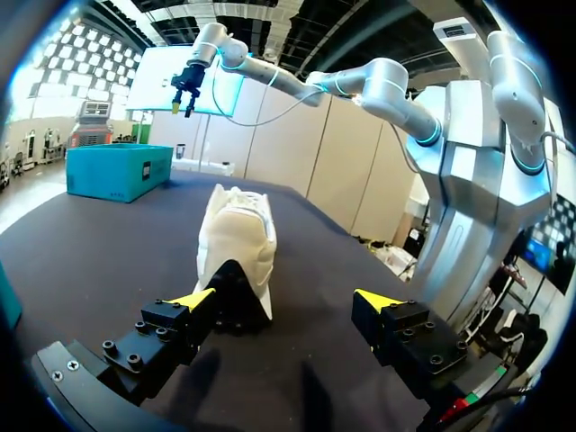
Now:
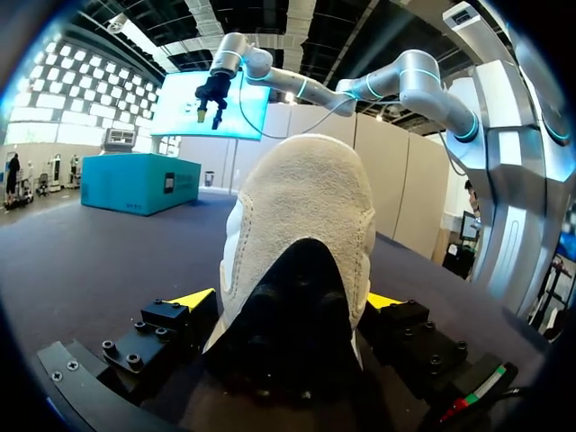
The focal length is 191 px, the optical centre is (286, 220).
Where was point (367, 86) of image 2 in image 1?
[335, 83]
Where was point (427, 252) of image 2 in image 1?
[388, 234]
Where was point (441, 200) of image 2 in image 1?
[407, 187]
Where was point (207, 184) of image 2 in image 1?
[178, 157]
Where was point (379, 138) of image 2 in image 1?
[351, 121]
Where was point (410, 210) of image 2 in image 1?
[375, 193]
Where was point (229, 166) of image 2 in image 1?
[200, 138]
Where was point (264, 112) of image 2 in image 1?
[238, 91]
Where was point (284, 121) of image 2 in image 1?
[259, 97]
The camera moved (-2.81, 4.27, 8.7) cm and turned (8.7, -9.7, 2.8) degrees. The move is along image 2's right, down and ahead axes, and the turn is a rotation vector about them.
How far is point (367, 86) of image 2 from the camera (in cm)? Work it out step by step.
Same point in image 1: (335, 83)
Lens distortion: too large to triangulate
Depth by eye ≈ 49.6 cm
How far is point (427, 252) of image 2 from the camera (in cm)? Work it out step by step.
Same point in image 1: (388, 234)
Lens distortion: too large to triangulate
Depth by eye ≈ 228.9 cm
